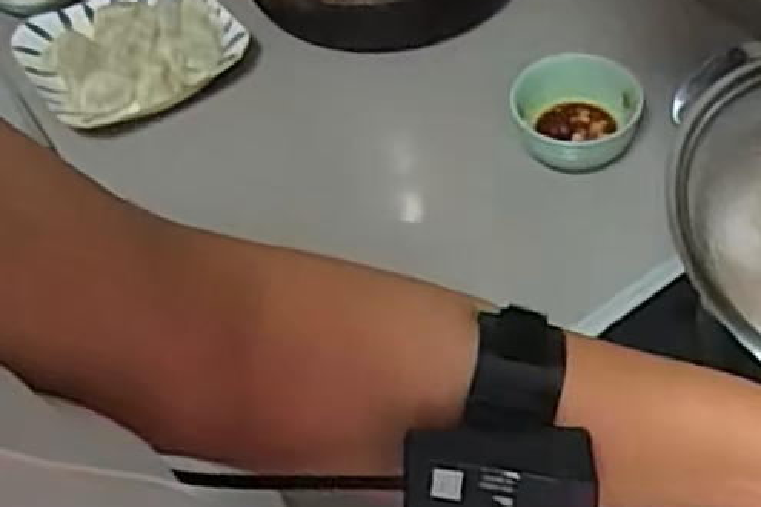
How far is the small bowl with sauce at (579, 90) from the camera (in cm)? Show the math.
Edge pixels: (509, 105), (645, 105)
Physical size ~ 11.4 cm
Size in the image = 645 - 509 = 136 px
Focal length ~ 1030 px
Distance from the camera = focal length * physical size / size in the image = 1030 * 11.4 / 136 = 86.3 cm
